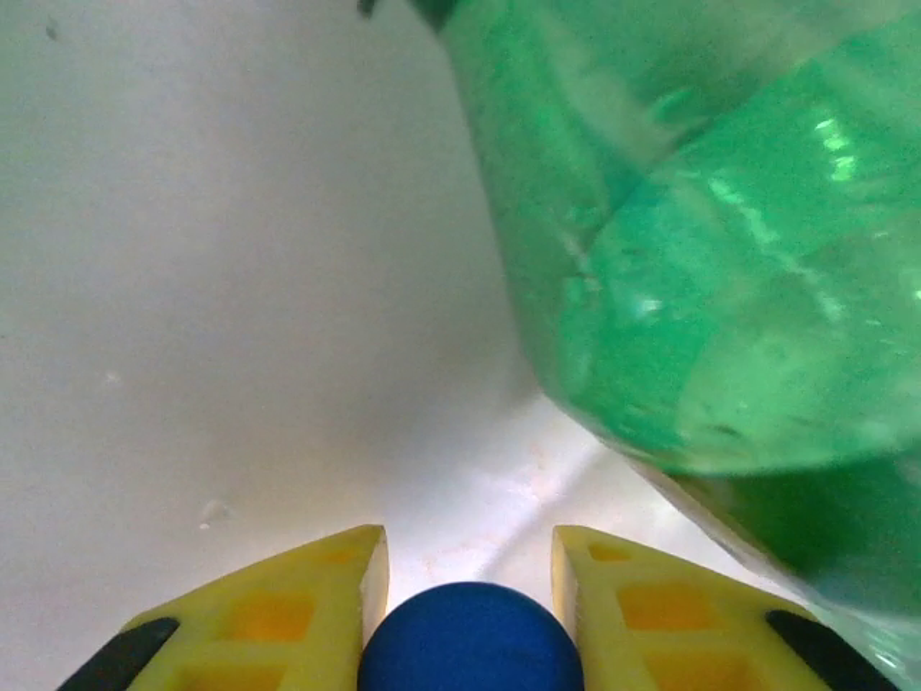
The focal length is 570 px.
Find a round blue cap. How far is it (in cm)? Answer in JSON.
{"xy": [471, 641], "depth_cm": 7.1}
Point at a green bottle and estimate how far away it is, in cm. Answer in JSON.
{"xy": [705, 245], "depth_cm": 8.9}
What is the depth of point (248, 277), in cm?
8.1
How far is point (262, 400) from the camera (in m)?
0.089
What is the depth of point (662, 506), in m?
0.115
